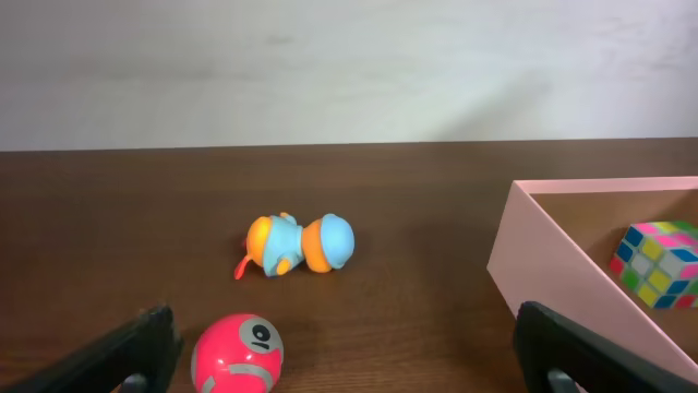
> If a second camera were placed far out along the first camera's view direction, facing back at it, which object would it see as closer, the colourful cube at <656, 258> or the red ball?
the colourful cube
> Which of the red ball or the colourful cube at <656, 258> would a ball rolled straight from the camera at constant speed hit first, if aimed at each in turn?
the red ball
> To close the horizontal gap between the colourful cube at <656, 258> and the gripper by moving only the gripper, should it be shifted right or left?
right
> Which vertical edge of the picture, left or right, is furthest from the colourful cube at <656, 258>?
left
> With the least rotation, the arm should get the red ball off the edge of the image. Should the camera yaw right or left?
right
